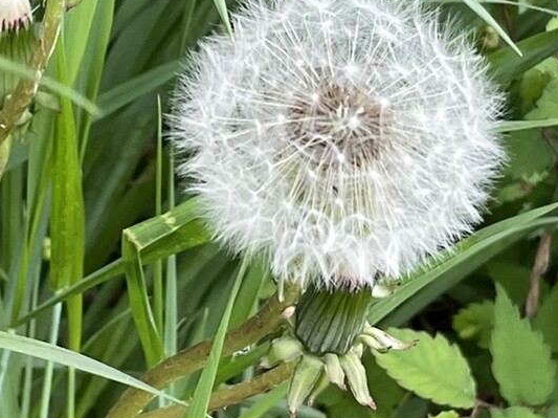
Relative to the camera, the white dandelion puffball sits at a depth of 223 mm.
